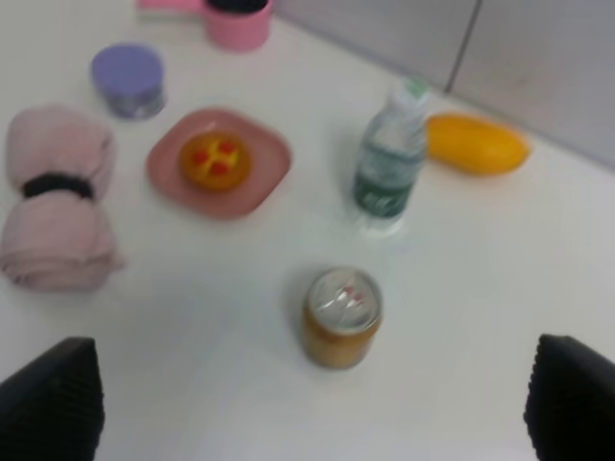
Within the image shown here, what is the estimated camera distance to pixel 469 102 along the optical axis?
2.317 ft

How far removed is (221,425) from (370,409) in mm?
125

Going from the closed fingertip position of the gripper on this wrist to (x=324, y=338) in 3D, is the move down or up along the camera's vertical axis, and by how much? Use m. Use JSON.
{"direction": "down", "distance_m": 0.051}

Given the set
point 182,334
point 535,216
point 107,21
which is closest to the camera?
point 182,334

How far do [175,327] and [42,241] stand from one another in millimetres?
131

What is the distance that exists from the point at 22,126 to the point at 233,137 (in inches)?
7.72

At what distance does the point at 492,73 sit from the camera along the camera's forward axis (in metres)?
0.665

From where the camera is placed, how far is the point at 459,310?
0.554 meters

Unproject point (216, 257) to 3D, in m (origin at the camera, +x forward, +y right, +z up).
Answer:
(0.559, -0.085, -0.023)

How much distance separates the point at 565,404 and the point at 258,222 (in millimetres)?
490

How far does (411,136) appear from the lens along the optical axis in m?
0.498

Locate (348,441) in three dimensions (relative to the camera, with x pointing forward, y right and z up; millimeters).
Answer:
(478, 35, -170)

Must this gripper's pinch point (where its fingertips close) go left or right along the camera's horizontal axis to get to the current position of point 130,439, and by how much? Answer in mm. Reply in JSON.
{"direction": "left", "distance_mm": 143}

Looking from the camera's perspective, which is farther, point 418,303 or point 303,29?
point 303,29

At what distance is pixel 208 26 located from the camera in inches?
28.06

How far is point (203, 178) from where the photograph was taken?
0.567 meters

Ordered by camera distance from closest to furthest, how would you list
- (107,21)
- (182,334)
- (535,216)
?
(182,334), (535,216), (107,21)

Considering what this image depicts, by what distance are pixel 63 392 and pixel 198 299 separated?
1.430 ft

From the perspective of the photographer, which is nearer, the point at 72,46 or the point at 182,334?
the point at 182,334

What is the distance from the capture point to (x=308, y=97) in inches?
27.09

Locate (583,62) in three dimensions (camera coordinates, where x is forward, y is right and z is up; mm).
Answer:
(603, 287, 177)

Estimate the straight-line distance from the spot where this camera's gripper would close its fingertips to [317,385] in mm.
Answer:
393

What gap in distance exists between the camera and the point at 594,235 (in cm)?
61.7

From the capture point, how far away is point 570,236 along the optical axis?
2.012 feet

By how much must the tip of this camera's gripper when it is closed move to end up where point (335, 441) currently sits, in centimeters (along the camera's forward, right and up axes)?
(35.7, 2.0, -13.9)

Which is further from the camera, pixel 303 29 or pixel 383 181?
pixel 303 29

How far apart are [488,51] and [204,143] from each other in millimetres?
331
